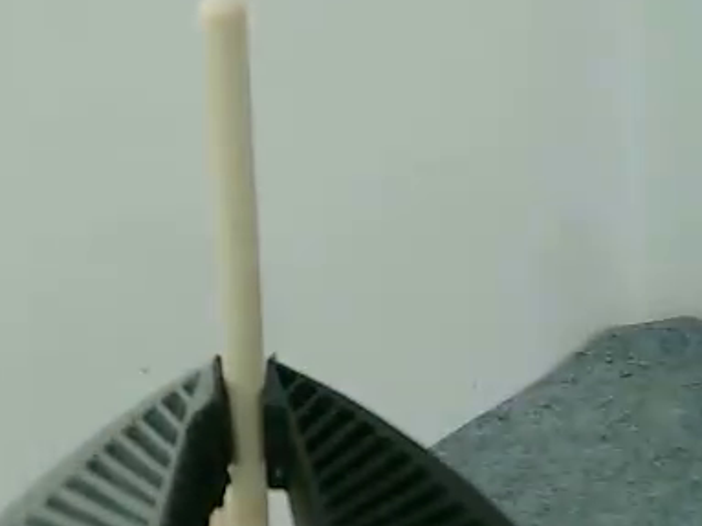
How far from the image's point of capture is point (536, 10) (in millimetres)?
510

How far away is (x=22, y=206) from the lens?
0.338 m

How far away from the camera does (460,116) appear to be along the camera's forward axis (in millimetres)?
489

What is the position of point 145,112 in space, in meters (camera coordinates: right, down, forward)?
(-0.091, -0.067, 0.363)

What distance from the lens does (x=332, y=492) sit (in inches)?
3.73

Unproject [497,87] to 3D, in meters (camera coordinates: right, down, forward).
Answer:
(0.088, -0.106, 0.505)

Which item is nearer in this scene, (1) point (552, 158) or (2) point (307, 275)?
(2) point (307, 275)

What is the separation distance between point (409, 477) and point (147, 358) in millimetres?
319

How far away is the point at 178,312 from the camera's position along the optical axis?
1.320 ft

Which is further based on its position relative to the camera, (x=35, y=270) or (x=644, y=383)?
(x=644, y=383)

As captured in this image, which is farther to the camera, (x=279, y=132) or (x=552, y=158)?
(x=552, y=158)

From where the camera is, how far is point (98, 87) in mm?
344

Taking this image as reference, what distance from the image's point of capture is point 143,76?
0.357 meters

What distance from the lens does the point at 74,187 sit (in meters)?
0.351

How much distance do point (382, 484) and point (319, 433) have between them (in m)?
0.013

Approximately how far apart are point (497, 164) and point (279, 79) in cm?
18.6

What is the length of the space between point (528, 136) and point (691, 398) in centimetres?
19.1

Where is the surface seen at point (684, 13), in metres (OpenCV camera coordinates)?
(0.213, -0.159, 0.541)

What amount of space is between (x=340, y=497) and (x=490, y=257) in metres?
0.457

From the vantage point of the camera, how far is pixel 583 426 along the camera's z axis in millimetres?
415

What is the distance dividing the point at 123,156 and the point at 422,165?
0.599 feet
